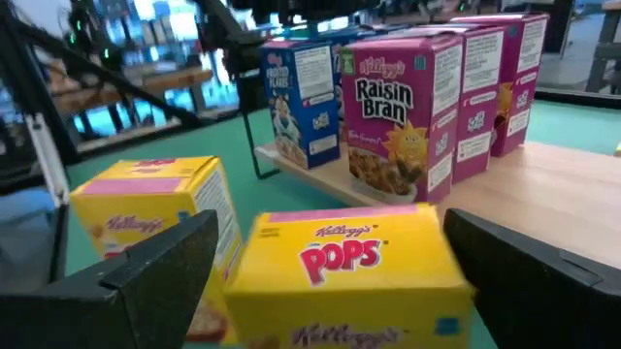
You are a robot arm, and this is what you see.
- Is the part of the magenta raisin bran box near column 483, row 35 lost if only the right half of the frame is kept?
- No
- Would the test x > width / 2 evaluate to true for the magenta raisin bran box near column 483, row 35?
- Yes
